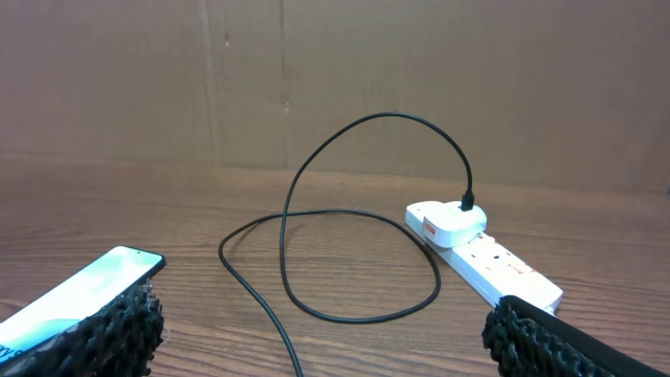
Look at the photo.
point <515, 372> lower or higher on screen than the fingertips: Lower
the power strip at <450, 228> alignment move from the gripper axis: Right by 5.1 inches / down by 5.0 inches
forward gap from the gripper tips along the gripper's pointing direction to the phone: 9.2 inches
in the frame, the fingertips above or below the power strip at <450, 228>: Below
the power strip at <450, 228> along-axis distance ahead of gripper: 9.9 inches
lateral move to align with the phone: Left by 9.1 inches
